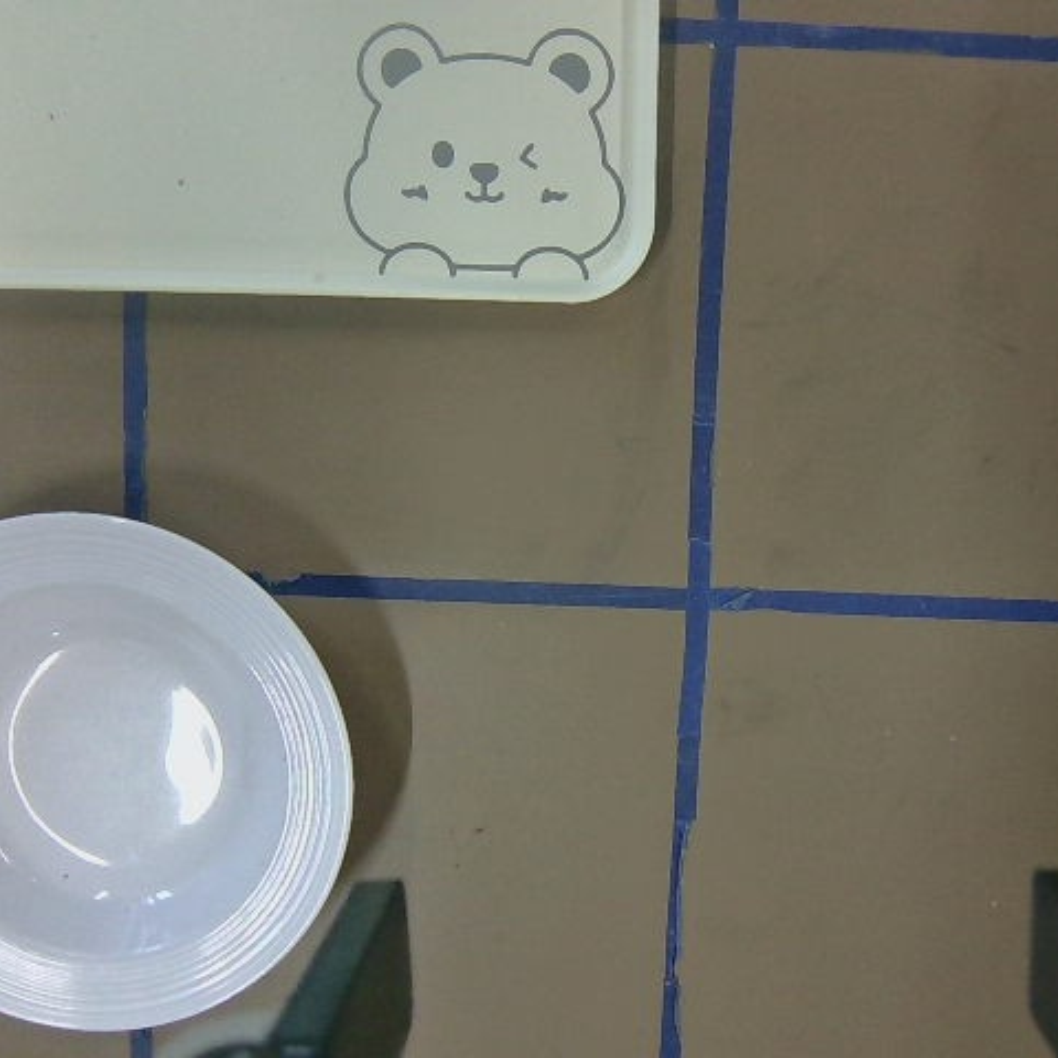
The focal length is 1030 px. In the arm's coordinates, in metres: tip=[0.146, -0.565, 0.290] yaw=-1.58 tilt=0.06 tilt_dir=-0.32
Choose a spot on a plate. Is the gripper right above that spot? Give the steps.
Plate: pixel (139, 770)
Where the gripper would land: (654, 626)
Error right in the picture ≈ -0.228 m
Error up in the picture ≈ -0.056 m
Picture right, in the arm's axes = (cos(yaw), sin(yaw)) = (cos(-1.58), sin(-1.58)) = (-0.009, -1.000)
Picture up, in the arm's axes = (-sin(yaw), cos(yaw)) = (1.000, -0.009)
Move = error right × picture right + error up × picture up = -0.228 × (-0.009, -1.000) + (-0.056) × (1.000, -0.009) = (-0.054, 0.229) m
New position = tip + move = (0.146, -0.565) + (-0.054, 0.229) = (0.092, -0.336) m
Distance to move = √((-0.054)² + 0.229²) = 0.235 m
Lined up (within 0.02 m)? 0.235 ≥ 0.02, so no
